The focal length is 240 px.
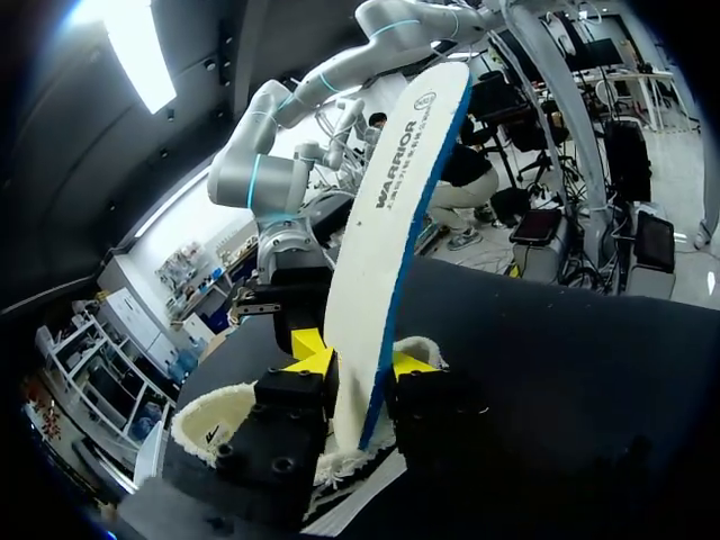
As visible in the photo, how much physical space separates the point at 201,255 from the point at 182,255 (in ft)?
1.413

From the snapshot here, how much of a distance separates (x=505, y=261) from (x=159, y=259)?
5438mm

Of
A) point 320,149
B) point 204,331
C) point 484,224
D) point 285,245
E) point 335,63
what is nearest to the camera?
point 285,245

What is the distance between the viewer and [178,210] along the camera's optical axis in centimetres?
366.1

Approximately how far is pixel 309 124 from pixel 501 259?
440.6 centimetres

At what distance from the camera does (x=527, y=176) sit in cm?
186.8

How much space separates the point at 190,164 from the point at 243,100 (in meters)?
1.657

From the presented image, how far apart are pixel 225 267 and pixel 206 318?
106.6cm

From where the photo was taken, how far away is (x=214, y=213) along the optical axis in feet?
13.298

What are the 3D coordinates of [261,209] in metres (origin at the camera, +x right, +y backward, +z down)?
(-0.160, -0.349, -0.088)

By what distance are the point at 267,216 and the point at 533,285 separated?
1.233 feet

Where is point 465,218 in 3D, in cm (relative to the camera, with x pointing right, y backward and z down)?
(81.8, -174.6, -36.8)

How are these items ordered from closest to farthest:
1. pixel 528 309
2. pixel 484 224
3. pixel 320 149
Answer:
pixel 528 309 < pixel 320 149 < pixel 484 224

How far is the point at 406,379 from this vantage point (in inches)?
3.22

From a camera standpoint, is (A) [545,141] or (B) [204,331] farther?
(B) [204,331]

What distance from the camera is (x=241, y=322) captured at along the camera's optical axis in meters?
1.159

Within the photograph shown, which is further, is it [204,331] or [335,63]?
[204,331]

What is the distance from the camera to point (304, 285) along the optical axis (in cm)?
23.0

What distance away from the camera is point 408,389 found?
0.246 ft

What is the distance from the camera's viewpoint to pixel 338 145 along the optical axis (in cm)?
130.4

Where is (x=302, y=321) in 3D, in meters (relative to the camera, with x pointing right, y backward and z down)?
(-0.049, -0.185, 0.045)

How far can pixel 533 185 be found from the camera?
1571mm

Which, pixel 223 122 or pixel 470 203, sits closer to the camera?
pixel 470 203
